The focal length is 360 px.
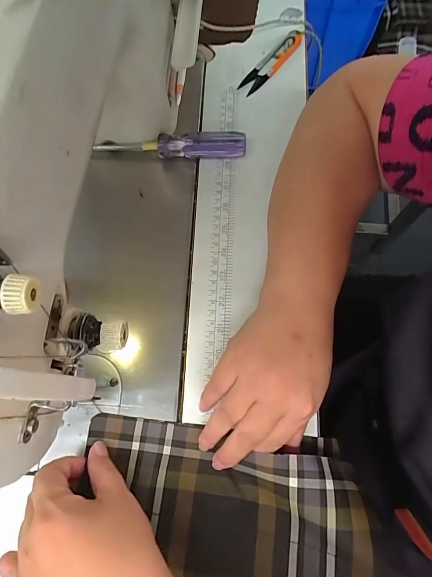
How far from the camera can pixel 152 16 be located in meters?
0.315

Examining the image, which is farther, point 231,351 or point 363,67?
point 363,67

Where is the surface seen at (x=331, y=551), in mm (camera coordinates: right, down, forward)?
(85, 193, 262)

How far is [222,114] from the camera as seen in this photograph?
0.399 m

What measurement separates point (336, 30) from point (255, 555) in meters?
0.713

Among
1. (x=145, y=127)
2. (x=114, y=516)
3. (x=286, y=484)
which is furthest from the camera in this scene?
(x=145, y=127)

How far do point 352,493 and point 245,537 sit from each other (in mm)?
92

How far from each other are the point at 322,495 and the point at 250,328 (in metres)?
0.134

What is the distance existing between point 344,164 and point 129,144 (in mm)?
221

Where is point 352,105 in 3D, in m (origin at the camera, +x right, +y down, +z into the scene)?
(0.122, -0.164, 0.319)

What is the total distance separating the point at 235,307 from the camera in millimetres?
340

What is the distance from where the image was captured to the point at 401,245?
3.316 ft

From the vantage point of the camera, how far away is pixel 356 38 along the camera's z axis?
60.8cm

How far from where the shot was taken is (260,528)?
0.284m

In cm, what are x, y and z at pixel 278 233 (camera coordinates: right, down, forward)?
(5.5, -4.9, 31.5)

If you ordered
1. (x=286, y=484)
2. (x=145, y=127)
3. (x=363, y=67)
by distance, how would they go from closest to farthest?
(x=286, y=484), (x=363, y=67), (x=145, y=127)

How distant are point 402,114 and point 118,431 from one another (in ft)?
1.159

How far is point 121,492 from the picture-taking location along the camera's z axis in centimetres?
26.0

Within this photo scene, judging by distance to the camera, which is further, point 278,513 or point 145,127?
point 145,127

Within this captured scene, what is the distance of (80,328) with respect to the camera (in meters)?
0.210

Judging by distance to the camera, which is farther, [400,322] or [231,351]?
[400,322]

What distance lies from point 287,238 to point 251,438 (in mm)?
167

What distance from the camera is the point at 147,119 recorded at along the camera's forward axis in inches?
14.36
